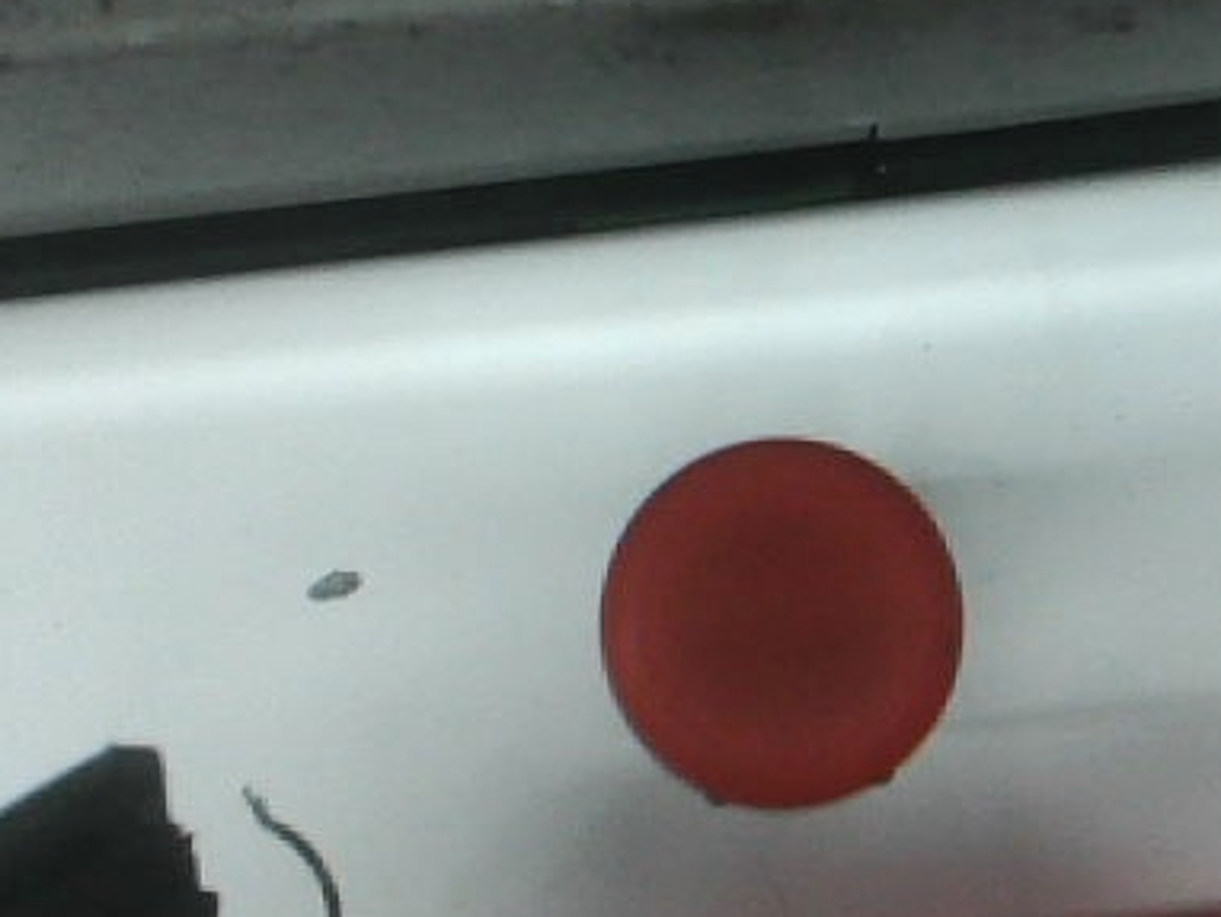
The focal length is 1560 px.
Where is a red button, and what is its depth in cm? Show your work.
Pixel: (784, 618)
Opposite edges: (781, 442), (781, 806)
Size in pixels = 806 - 442 = 364 px
Physical size ~ 3.8 cm
Distance = focal length * physical size / size in pixels = 1560 * 3.8 / 364 = 16.3 cm
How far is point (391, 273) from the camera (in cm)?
24.7
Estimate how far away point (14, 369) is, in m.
0.24
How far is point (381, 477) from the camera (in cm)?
24.2
